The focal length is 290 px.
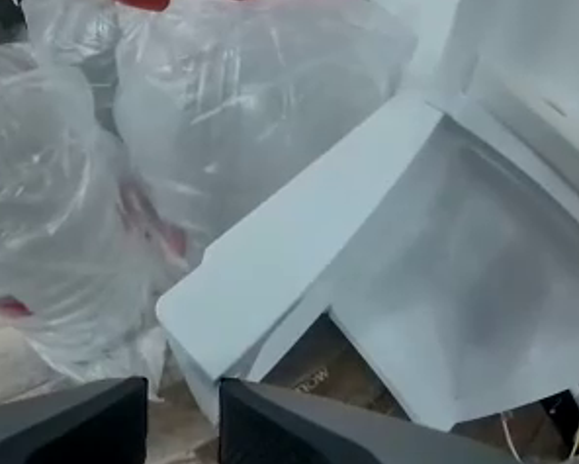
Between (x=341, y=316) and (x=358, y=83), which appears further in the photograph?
(x=341, y=316)

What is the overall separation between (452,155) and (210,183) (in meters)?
0.21

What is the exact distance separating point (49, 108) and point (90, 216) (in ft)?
0.34

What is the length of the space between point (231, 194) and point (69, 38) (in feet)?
0.94

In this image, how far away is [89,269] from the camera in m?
0.26

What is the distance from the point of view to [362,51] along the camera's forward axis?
0.24m

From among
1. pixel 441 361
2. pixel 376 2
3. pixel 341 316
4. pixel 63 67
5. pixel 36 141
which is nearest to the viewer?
pixel 36 141

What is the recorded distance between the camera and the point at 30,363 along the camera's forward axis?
1.127 ft

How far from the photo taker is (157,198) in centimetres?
27.4

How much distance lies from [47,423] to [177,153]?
0.21m

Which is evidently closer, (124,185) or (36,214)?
(36,214)

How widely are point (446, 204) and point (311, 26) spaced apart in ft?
0.62

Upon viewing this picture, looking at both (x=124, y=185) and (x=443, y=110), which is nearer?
(x=443, y=110)

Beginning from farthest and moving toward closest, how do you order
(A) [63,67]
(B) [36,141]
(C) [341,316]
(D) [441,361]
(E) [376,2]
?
(C) [341,316] → (D) [441,361] → (E) [376,2] → (A) [63,67] → (B) [36,141]

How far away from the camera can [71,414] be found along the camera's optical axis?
55mm

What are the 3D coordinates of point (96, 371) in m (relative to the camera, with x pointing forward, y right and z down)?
(0.362, -0.285, 0.223)

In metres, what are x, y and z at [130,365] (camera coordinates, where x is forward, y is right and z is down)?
(0.385, -0.235, 0.212)

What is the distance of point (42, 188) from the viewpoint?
0.570ft

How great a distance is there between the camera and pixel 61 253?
8.47 inches

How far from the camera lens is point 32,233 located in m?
0.18

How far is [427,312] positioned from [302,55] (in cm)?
29.5

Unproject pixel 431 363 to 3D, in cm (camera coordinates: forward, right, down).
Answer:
(36.6, 18.7, 16.0)

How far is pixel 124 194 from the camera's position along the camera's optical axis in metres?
0.29
